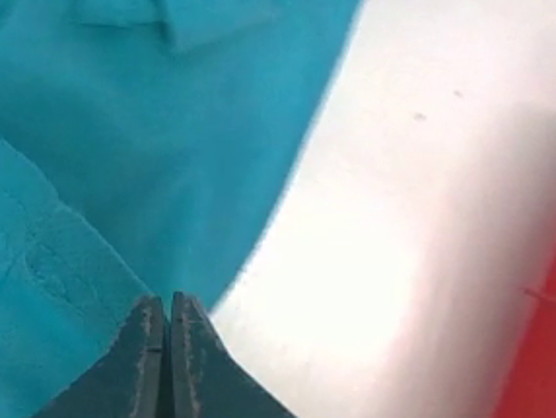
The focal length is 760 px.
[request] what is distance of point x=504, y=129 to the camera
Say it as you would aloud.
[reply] eleven inches
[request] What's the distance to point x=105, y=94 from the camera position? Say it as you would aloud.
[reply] nine inches
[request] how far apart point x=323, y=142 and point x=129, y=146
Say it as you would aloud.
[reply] three inches
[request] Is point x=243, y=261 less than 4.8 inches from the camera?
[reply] no
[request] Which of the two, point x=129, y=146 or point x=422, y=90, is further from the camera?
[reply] point x=422, y=90
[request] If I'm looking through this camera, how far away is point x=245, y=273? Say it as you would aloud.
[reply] eleven inches
